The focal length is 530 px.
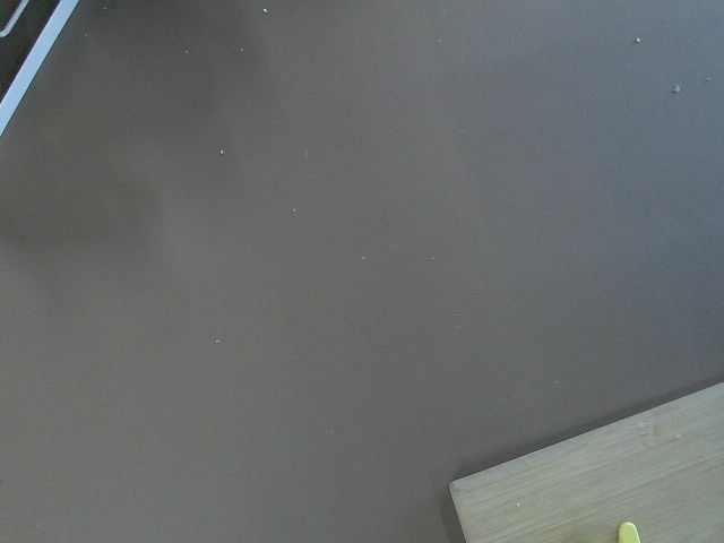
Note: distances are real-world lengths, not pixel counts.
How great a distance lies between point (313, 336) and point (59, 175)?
0.214 meters

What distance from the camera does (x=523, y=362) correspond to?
0.388 metres

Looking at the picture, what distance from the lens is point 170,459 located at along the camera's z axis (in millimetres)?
363

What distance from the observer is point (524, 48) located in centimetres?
40.8

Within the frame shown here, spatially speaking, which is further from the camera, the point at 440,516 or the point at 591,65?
the point at 591,65

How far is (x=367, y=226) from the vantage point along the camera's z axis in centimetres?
38.7

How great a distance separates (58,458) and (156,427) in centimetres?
6.8

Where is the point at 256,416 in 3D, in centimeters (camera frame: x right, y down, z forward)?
(-7.5, 10.0, 37.0)

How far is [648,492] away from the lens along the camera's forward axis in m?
0.373

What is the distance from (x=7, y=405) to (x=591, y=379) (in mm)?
414

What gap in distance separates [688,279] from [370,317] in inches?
9.69

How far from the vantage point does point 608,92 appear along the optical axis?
410 mm

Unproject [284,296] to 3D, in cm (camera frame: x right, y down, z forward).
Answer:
(-5.6, 1.6, 37.9)

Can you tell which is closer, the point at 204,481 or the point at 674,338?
the point at 204,481

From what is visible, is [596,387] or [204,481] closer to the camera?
[204,481]

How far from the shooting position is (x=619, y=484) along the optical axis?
0.373 metres

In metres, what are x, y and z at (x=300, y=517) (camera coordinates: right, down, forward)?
(-0.043, 0.170, 0.367)

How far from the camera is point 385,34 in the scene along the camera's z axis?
40.0cm

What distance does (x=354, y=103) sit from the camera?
39.4 centimetres

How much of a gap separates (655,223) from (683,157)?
5.8cm

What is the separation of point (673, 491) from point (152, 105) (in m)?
0.467
